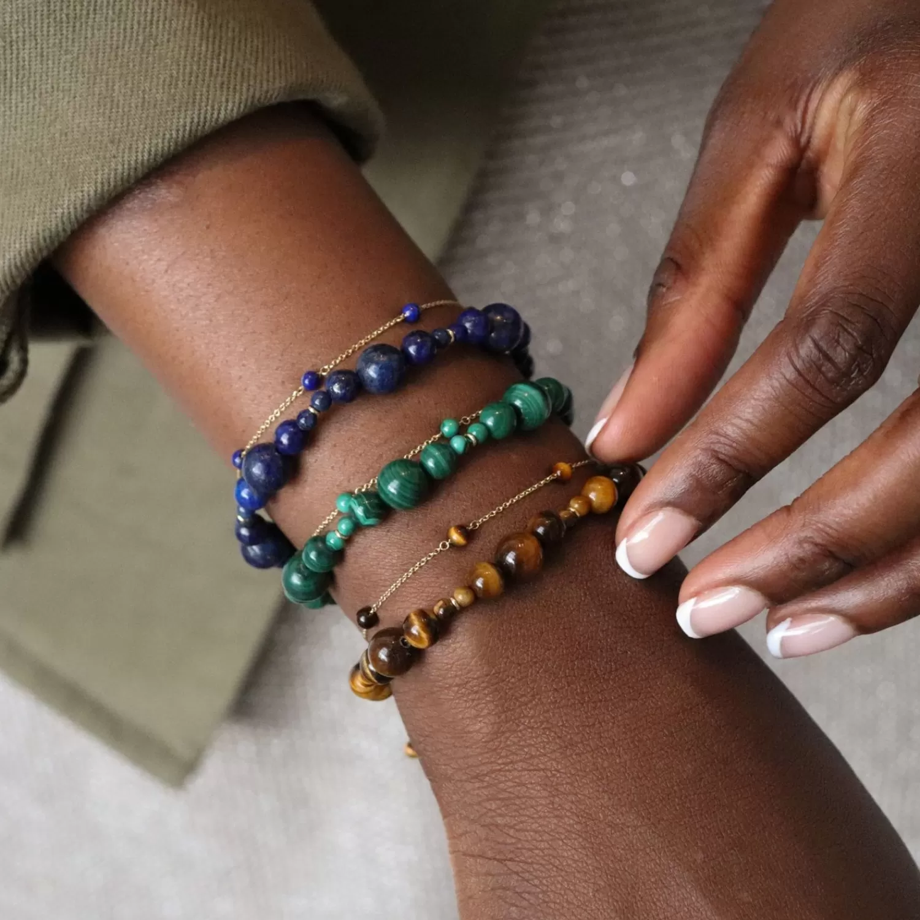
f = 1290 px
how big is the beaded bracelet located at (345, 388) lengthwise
The longest side of the beaded bracelet located at (345, 388) is approximately 0.063 m.

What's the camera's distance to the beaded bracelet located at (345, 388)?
The beaded bracelet located at (345, 388) lies at roughly 0.238 m from the camera.

